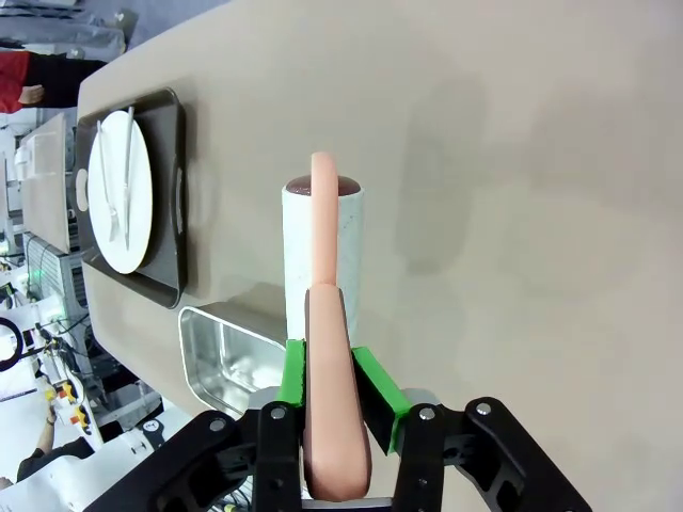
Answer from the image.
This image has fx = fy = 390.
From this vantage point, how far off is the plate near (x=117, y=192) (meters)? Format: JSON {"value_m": 0.546}
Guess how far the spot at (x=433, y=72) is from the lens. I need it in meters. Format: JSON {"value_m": 0.266}
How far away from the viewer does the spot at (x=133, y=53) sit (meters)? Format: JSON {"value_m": 0.489}
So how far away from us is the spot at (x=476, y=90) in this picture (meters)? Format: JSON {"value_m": 0.253}
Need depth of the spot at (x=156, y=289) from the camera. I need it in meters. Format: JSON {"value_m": 0.518}
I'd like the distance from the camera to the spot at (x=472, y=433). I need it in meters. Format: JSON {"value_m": 0.102}
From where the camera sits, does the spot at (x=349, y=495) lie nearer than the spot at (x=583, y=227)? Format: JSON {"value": true}
